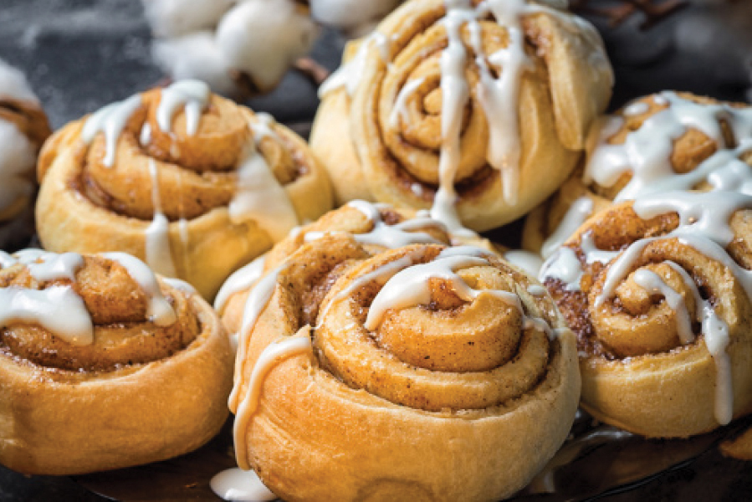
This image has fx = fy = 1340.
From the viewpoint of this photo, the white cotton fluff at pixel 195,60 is 413 mm away.
